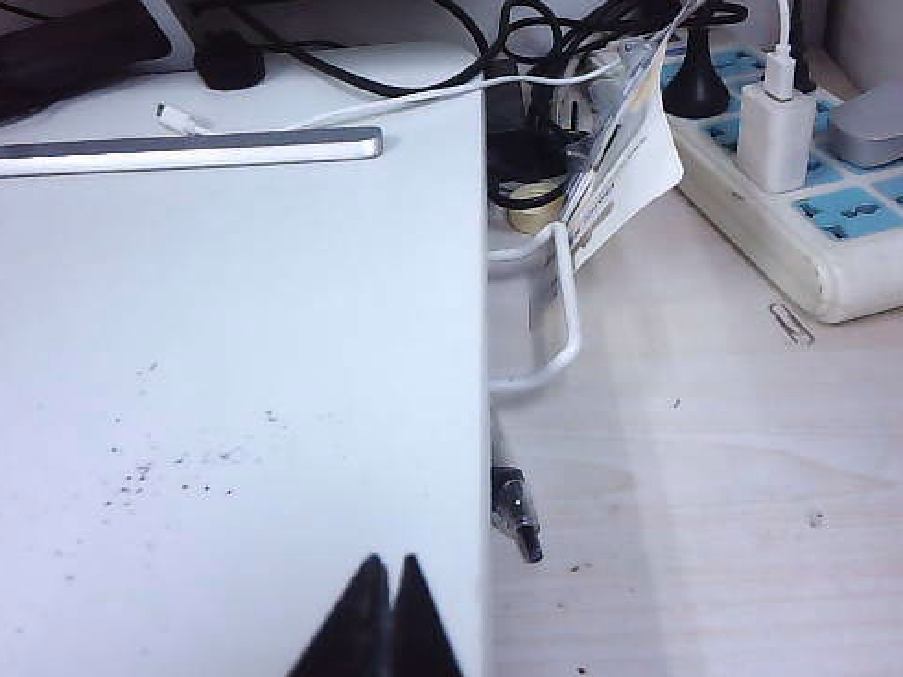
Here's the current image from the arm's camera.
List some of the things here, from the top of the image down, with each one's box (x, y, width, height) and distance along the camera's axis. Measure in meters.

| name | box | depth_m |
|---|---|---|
| black power plug | [662, 26, 68, 94] | 0.443 |
| white USB charger | [737, 44, 78, 148] | 0.358 |
| white charging cable | [155, 103, 61, 34] | 0.422 |
| black cable | [487, 177, 82, 33] | 0.409 |
| tape roll | [507, 179, 59, 57] | 0.400 |

